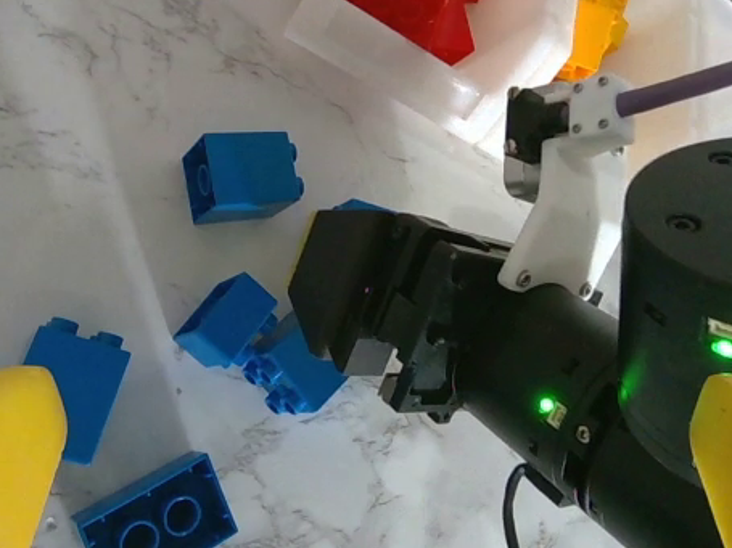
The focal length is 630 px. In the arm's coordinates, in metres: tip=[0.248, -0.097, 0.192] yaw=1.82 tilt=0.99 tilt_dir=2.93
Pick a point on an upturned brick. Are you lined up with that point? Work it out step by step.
Upturned brick: at (156, 516)
Where the gripper would land if it went straight down: (110, 408)
Gap right in the image ≈ 0.016 m
Gap up in the image ≈ -0.037 m
Image right, in the arm's axes = (cos(yaw), sin(yaw)) = (cos(1.82), sin(1.82)) = (-0.247, 0.969)
Image up, in the arm's axes = (-sin(yaw), cos(yaw)) = (-0.969, -0.247)
Move = gap right · image right + gap up · image up = 0.016 · (-0.247, 0.969) + (-0.037) · (-0.969, -0.247) = (0.032, 0.025) m
Target = tip + move = (0.248, -0.097) + (0.032, 0.025) = (0.280, -0.072) m
Distance to move = √(0.032² + 0.025²) = 0.041 m
Lined up (within 0.02 m)? 0.041 ≥ 0.02, so no
